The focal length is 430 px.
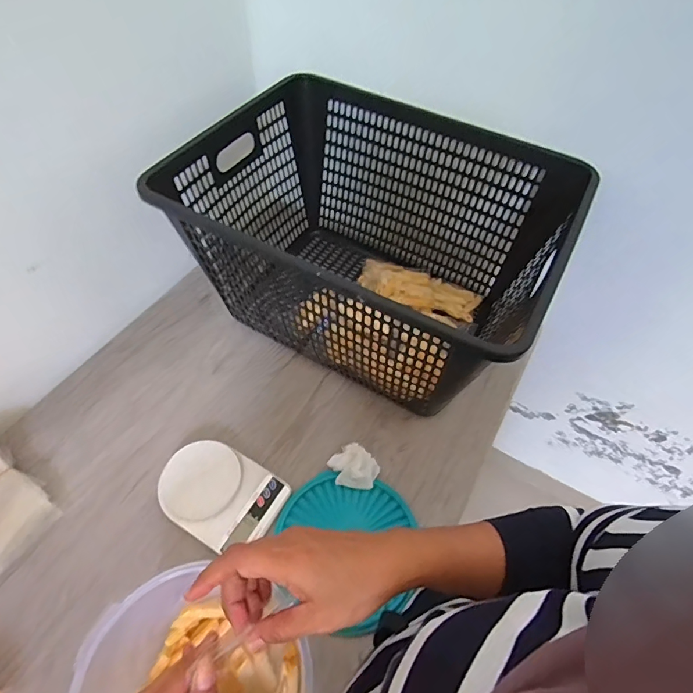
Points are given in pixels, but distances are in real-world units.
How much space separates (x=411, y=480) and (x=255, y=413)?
0.279 metres

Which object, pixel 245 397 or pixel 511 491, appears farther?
pixel 511 491

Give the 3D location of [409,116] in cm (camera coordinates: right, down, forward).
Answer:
(10.7, -38.9, 73.4)

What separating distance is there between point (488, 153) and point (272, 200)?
0.402m

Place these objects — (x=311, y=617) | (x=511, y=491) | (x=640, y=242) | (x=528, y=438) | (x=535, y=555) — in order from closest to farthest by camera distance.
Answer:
1. (x=311, y=617)
2. (x=535, y=555)
3. (x=640, y=242)
4. (x=528, y=438)
5. (x=511, y=491)

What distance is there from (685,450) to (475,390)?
0.601m

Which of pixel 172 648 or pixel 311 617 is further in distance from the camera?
pixel 172 648

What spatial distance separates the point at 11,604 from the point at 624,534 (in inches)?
28.55

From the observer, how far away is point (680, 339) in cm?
78.5

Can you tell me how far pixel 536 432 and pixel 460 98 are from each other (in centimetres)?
87.5

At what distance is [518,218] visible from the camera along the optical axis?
74.4 cm

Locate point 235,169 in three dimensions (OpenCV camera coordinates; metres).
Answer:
(-0.189, -0.302, 0.740)

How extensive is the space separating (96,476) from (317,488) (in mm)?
344

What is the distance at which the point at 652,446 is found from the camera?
1026 millimetres

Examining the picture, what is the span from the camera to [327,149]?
847 millimetres

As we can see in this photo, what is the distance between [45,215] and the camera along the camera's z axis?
2.482 feet

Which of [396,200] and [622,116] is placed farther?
[396,200]

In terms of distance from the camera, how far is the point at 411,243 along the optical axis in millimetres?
897

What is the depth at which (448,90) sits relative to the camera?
753 mm

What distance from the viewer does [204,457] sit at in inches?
25.58

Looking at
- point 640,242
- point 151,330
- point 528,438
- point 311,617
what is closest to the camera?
point 311,617

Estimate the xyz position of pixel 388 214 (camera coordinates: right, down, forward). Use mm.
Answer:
(85, -268, 883)

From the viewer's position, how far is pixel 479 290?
0.877 meters
